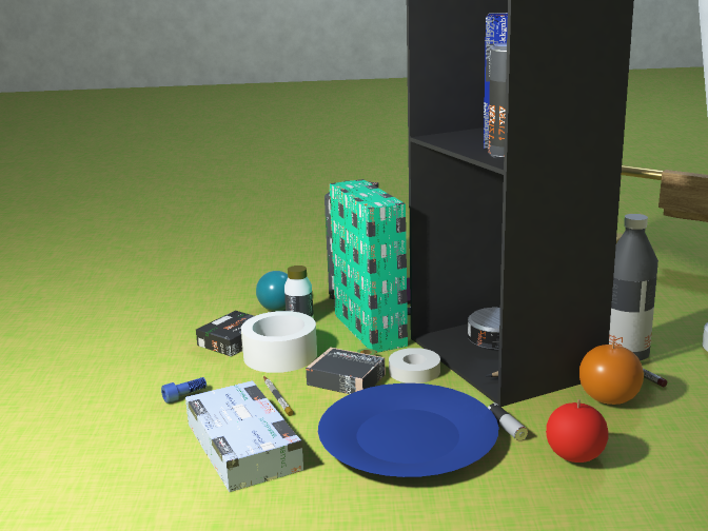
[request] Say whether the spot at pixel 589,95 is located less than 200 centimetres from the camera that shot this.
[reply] yes
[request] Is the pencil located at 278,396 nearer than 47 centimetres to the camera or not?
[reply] no
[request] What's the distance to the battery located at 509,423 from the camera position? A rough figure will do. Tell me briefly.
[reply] 103 centimetres, roughly.
